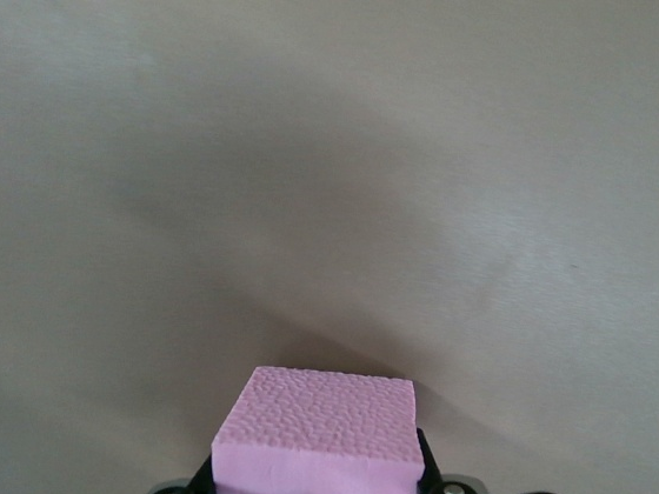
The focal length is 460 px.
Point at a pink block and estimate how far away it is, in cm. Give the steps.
Location: (318, 464)
Endpoints: (213, 465), (423, 465)
Apparent size = 423 − 213 = 210 px
True size ≈ 5.6 cm
Depth = focal length × true size / apparent size = 460 × 5.6 / 210 = 12.3 cm
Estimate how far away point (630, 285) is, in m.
0.17
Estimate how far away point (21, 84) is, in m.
0.16
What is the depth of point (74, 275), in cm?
17.6
